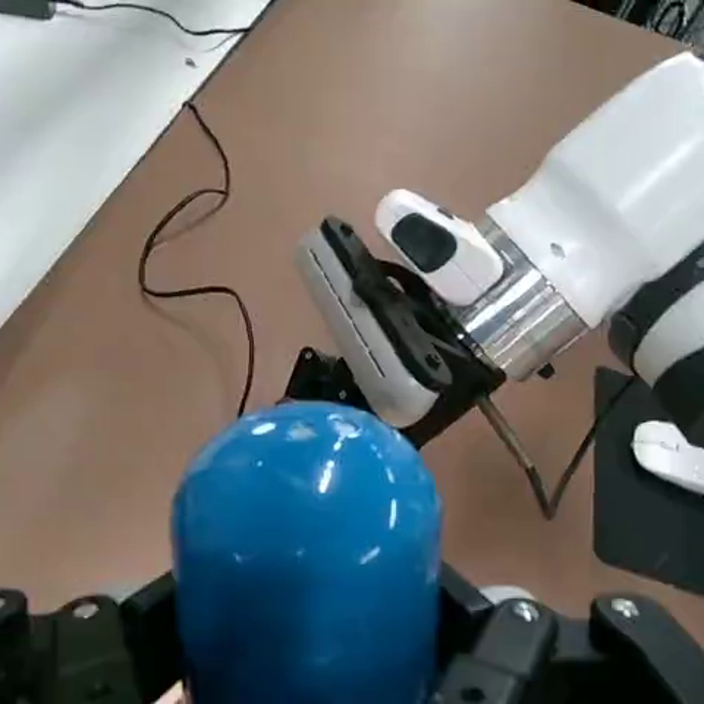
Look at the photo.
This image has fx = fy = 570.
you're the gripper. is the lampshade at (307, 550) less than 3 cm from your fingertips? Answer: No
